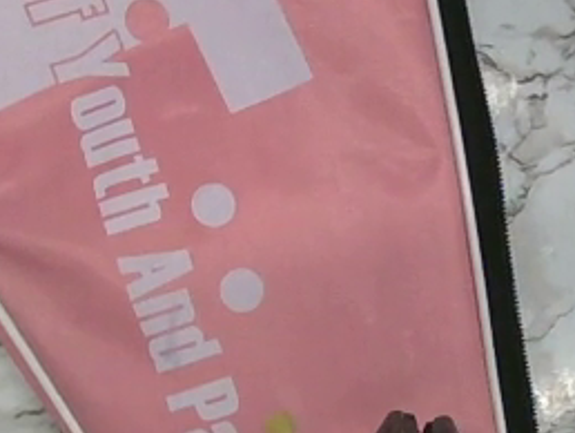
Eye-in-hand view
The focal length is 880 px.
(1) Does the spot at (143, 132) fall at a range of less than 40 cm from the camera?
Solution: Yes.
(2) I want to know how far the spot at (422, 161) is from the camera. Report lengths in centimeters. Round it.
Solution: 25 cm.
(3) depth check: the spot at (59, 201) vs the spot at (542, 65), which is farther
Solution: The spot at (542, 65).
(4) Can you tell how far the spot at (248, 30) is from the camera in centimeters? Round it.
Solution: 25 cm.
